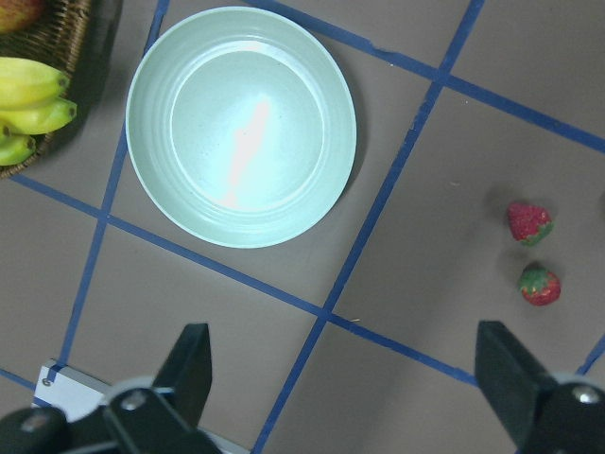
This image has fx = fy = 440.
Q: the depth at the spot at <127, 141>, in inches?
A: The spot at <127, 141> sits about 14.9 inches away.
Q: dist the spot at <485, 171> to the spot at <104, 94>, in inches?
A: It comes to 13.5 inches.
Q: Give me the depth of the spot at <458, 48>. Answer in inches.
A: The camera is 13.7 inches from the spot at <458, 48>.
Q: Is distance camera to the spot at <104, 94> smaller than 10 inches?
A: No.
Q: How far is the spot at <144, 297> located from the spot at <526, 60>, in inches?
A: Around 16.1 inches, point to point.
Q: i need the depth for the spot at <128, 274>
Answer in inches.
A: 17.6 inches or so.
